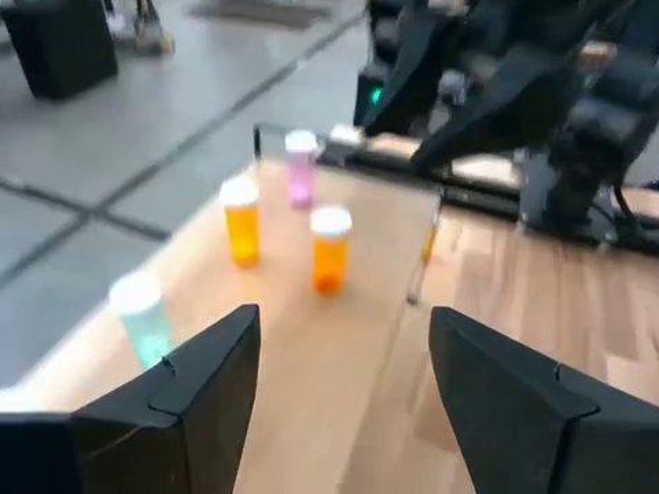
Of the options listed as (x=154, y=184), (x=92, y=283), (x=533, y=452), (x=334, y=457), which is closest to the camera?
(x=533, y=452)

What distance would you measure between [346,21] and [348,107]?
1984mm

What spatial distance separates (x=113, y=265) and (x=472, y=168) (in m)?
1.473

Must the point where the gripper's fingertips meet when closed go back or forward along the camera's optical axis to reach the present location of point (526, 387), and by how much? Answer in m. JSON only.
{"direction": "back", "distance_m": 0.040}

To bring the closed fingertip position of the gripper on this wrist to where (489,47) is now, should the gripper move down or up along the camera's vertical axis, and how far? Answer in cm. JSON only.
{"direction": "up", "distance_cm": 14.6}

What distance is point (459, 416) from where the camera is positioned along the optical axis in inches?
3.59

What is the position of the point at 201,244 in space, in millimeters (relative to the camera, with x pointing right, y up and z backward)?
(-106, 2, -363)

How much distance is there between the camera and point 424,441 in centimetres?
39.8

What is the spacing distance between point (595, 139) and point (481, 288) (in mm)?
231

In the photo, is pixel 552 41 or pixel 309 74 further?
pixel 309 74

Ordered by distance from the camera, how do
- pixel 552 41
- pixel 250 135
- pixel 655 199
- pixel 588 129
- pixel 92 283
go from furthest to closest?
pixel 250 135 > pixel 92 283 > pixel 655 199 > pixel 588 129 > pixel 552 41

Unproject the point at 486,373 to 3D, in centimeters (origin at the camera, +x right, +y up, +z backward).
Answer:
(2.8, -2.3, -8.0)

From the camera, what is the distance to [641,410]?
62 mm

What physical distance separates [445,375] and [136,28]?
13.943 ft

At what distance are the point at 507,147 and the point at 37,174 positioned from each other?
2.490 meters

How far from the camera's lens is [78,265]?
1.711 metres

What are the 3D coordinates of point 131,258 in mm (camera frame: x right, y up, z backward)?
(-800, -47, -1756)

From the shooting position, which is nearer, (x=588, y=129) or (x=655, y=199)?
(x=588, y=129)

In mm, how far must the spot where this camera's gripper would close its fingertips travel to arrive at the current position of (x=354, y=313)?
206

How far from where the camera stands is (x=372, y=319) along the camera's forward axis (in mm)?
311

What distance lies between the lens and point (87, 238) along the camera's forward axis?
6.018 feet

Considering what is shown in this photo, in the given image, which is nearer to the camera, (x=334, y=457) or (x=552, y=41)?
(x=334, y=457)

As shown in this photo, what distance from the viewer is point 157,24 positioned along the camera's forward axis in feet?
12.195

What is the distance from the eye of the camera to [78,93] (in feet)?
9.437

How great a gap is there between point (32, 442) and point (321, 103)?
3100 mm

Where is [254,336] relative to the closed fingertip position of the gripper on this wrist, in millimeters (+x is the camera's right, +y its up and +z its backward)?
(-22, 1, 16)

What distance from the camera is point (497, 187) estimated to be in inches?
27.47
